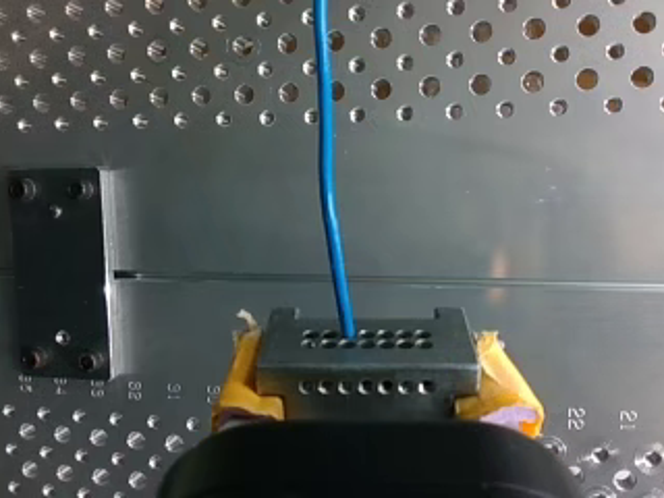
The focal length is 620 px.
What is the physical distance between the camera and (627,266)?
0.242m

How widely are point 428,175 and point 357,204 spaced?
0.106 ft

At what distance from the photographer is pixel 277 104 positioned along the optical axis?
271 millimetres

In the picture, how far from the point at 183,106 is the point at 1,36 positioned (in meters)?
0.097

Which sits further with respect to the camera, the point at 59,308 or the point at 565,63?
the point at 59,308

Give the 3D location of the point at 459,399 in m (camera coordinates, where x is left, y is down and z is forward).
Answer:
(-0.024, 0.028, 0.114)

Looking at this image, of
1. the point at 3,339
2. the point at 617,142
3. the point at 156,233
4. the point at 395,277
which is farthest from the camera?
the point at 3,339

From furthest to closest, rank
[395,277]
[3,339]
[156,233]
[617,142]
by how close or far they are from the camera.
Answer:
[3,339] → [156,233] → [395,277] → [617,142]

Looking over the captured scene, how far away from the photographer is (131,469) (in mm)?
305

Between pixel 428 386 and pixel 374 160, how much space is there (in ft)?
0.529

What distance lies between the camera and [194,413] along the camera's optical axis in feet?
0.966

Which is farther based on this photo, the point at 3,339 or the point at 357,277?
the point at 3,339

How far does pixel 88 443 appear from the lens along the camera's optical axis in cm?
31.0

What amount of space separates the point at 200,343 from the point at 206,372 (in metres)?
0.014

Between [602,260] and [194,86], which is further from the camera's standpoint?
[194,86]

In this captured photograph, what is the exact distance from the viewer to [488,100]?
25.0cm

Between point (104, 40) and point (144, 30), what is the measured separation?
0.020 m

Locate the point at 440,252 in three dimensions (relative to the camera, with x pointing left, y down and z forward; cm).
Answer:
(-4.6, 0.1, 26.0)

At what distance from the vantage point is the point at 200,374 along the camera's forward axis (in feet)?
0.958

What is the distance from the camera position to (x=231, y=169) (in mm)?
279

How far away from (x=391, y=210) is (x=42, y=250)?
0.166 meters

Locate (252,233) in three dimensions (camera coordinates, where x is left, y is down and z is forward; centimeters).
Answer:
(3.5, -0.7, 27.9)

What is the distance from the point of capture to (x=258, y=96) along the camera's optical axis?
10.74 inches
